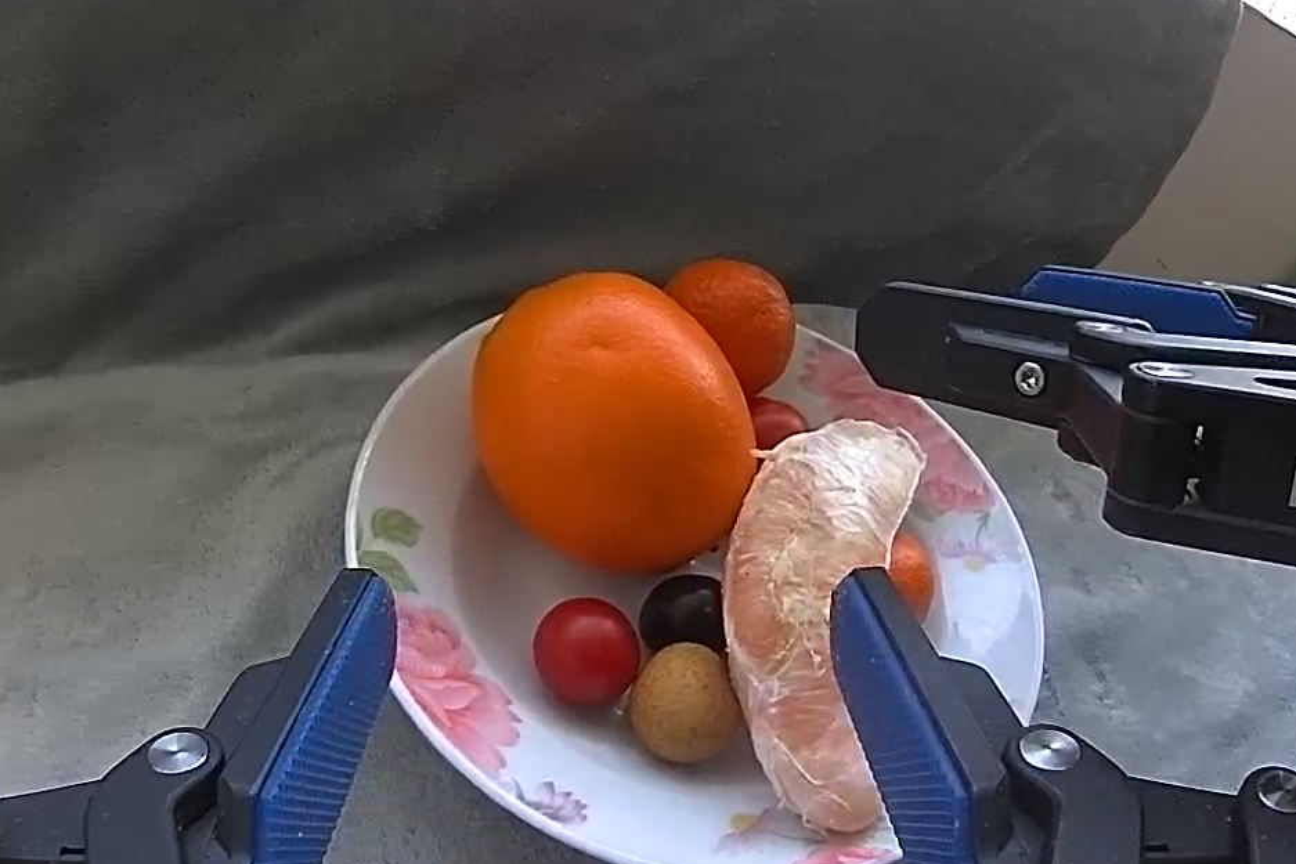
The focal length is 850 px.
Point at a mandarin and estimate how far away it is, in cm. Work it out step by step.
Pixel: (735, 314)
Edges: (702, 260), (785, 369)
Size in pixels = sqrt((785 - 702)**2 + (369 - 260)**2) = 137 px
Physical size ~ 3.9 cm
Distance = focal length * physical size / size in pixels = 850 * 3.9 / 137 = 24.2 cm
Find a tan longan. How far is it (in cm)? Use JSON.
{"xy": [682, 704], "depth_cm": 17.4}
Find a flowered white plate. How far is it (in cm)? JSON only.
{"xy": [410, 441], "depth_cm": 20.9}
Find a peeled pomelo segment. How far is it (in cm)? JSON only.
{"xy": [798, 592], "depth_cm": 17.4}
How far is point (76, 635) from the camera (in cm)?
16.9
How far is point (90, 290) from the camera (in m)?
0.242
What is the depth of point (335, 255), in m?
0.270
